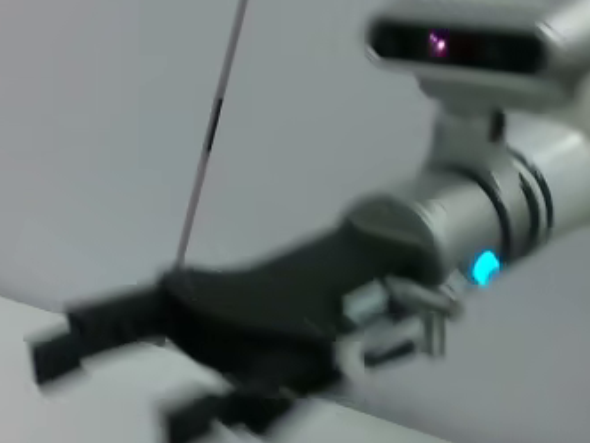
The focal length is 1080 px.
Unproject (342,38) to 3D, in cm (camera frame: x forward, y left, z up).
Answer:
(80.2, -3.4, 13.4)

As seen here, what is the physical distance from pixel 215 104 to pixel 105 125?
90 millimetres

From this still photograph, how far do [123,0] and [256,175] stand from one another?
6.52 inches

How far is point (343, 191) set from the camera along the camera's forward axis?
32.31 inches

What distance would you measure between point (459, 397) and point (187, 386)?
0.21 m

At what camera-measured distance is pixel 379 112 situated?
2.646 feet

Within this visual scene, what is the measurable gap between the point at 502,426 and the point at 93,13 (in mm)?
443

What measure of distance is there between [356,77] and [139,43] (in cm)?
16.7

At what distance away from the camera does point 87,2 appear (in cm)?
82.7

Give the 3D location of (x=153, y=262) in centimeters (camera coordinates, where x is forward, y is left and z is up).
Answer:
(85.2, 11.2, -3.2)

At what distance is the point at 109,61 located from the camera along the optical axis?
83.2cm

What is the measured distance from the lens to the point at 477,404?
83.2cm

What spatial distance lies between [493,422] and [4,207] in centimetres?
42.1

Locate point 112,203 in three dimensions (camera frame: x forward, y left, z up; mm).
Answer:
(851, 144, 14)

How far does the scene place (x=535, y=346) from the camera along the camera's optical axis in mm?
820

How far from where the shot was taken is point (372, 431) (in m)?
0.80

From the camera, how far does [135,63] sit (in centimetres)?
82.9

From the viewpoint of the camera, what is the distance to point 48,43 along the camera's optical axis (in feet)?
2.75
